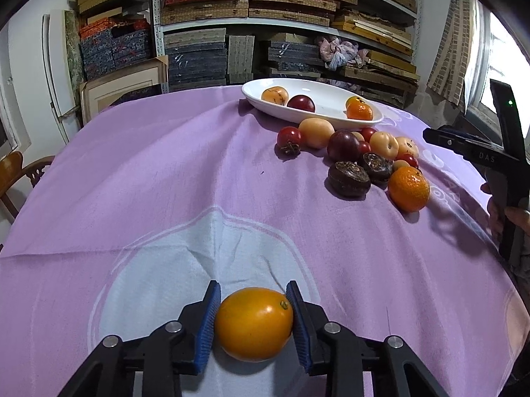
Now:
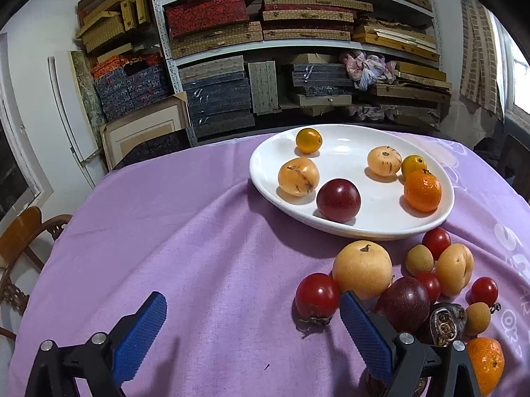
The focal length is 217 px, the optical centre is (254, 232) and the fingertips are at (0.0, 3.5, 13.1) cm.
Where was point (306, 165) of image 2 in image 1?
[281, 90]
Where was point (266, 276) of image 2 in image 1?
[256, 139]
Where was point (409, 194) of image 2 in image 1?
[349, 112]
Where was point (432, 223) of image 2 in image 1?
[363, 120]
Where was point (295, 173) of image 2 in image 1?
[274, 92]
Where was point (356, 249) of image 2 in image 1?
[312, 119]
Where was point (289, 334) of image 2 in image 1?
[273, 159]
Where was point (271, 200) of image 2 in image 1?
[256, 105]
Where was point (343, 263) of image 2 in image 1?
[304, 124]
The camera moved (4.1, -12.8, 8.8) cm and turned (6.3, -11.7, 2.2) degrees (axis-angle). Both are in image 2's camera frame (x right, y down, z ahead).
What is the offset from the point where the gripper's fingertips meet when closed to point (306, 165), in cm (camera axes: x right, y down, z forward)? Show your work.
Match in image 1: (281, 90)
Lens distortion: too large to triangulate
Estimated depth ≈ 21.0 cm
Right of the camera ≈ 5.4 cm
Down from the camera ≈ -6.9 cm
Offset = (right, down, depth) − fingertips = (5.4, -6.9, 21.0) − (0.0, 3.5, 13.1) = (5.4, -10.4, 7.9) cm
Between the fingers? no
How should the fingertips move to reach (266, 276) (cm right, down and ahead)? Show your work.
Match in image 1: (256, 139)
Lens distortion: too large to triangulate
Estimated depth ≈ 17.7 cm
Right of the camera = (x − centre x) × depth / focal length = (266 − 254) × 17.7 / 217 = 1.0 cm
Down from the camera = (y − centre y) × depth / focal length = (276 − 232) × 17.7 / 217 = 3.6 cm
Offset = (right, down, depth) − fingertips = (1.0, 3.6, 17.7) − (0.0, 3.5, 13.1) = (1.0, 0.1, 4.6) cm
Between the fingers? no
